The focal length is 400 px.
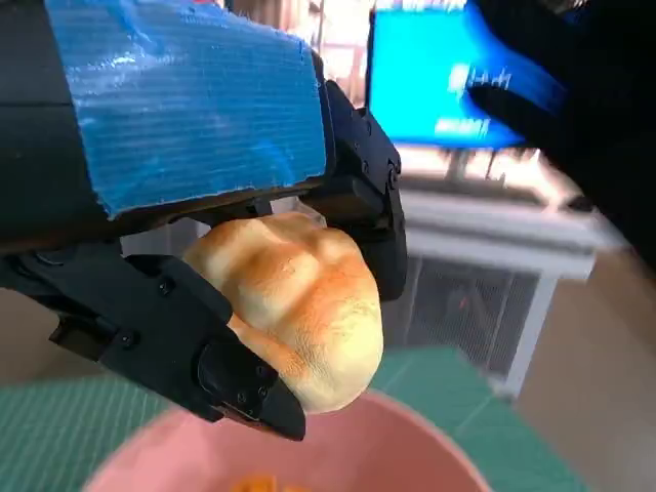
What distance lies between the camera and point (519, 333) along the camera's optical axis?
122.3 cm

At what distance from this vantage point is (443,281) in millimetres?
1230

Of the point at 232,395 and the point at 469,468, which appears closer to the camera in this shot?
the point at 232,395

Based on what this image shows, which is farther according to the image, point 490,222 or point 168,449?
point 490,222

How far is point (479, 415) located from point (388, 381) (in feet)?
0.296

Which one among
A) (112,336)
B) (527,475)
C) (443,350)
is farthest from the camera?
(443,350)

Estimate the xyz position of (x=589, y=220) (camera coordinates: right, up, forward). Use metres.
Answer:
(0.615, 0.065, 0.931)

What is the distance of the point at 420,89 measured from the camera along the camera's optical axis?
103.3cm

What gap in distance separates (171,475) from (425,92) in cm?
103.2

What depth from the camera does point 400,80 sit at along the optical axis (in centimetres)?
103.3

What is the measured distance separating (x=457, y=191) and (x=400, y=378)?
2.378ft

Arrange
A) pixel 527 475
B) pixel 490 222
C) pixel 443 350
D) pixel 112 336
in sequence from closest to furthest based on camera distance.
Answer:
pixel 112 336 → pixel 527 475 → pixel 443 350 → pixel 490 222

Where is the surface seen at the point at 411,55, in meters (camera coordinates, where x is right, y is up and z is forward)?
(0.215, 0.489, 1.015)

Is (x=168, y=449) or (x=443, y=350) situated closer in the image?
(x=168, y=449)

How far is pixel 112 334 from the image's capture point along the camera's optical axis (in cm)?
8.6

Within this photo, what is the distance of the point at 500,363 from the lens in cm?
126.7

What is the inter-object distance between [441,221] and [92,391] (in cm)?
78.8

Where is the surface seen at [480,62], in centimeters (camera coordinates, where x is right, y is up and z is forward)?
(38.2, 46.5, 99.3)

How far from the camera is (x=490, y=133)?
1.039 meters

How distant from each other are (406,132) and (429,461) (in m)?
0.953

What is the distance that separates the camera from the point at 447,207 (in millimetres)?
954

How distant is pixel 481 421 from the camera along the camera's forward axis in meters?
0.371

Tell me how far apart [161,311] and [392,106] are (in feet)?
3.457
